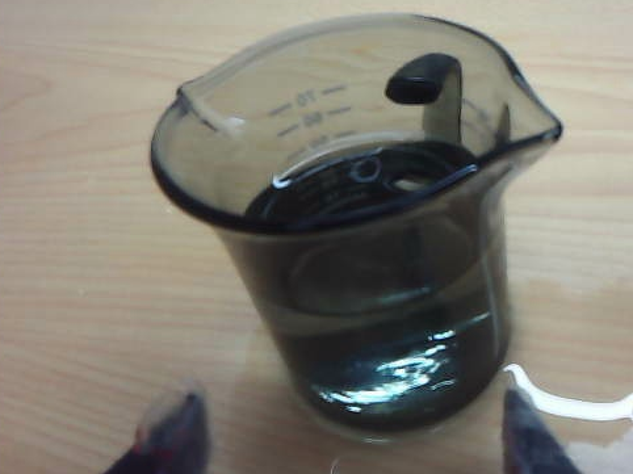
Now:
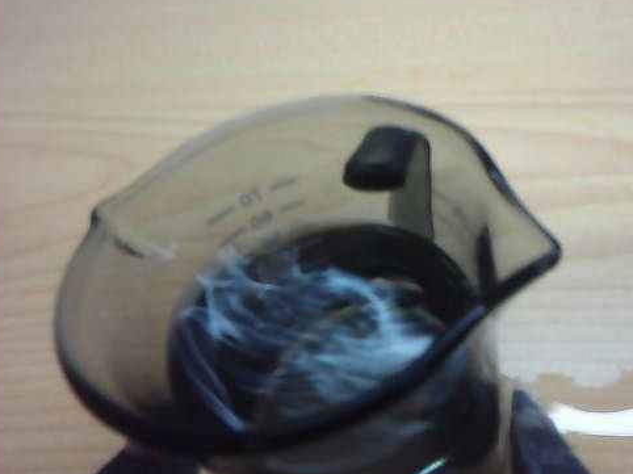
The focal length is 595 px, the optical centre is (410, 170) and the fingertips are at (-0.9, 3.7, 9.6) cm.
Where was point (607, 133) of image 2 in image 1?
out of view
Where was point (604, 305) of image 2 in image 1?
[599, 233]
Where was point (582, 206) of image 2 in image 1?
[595, 154]
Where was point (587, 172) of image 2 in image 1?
[607, 126]
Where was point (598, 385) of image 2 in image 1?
[579, 292]
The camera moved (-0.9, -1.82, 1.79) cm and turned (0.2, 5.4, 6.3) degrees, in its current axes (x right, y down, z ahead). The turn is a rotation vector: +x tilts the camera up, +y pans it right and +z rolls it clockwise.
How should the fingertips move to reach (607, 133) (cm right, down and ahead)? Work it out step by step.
Same point in image 1: out of view, so can't triangulate
Depth by eye: about 17.3 cm
Right of the camera = (x - centre x) * depth / focal length = (607 - 410) * 17.3 / 595 = 5.7 cm
Down from the camera = (y - centre y) * depth / focal length = (133 - 170) * 17.3 / 595 = -1.1 cm
From the fingertips = (right, down, depth) - fingertips = (5.7, -1.1, 17.3) - (-0.9, 3.7, 9.6) = (6.6, -4.8, 7.7) cm
Would the fingertips close on that exact spot? no
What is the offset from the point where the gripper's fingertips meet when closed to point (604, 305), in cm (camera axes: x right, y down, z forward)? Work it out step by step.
Same point in image 1: (599, 233)
Lens distortion: small
Without the rotation = (599, 233) rotated by (-0.2, -5.4, -6.3) degrees = (545, 216)
Shift in y = 216 - 305 = -89 px
Pixels from centre = 216 - 170 = 46 px
Depth = (focal length * move down - pixels from centre * move ahead) / shift = (595 * (-1.82) - 46 * 1.79) / (-89) = (-1082.9 - 82.34) / (-89) = -1165.24 / (-89) = 13.1 cm
Right of the camera = (x - centre x) * depth / focal length = (604 - 410) * 13.1 / 595 = 4.3 cm
Down from the camera = (y - centre y) * depth / focal length = (305 - 170) * 13.1 / 595 = 3.0 cm
From the fingertips = (right, down, depth) - fingertips = (4.3, 3.0, 13.1) - (-0.9, 3.7, 9.6) = (5.2, -0.7, 3.5) cm
Would the fingertips close on that exact spot? no
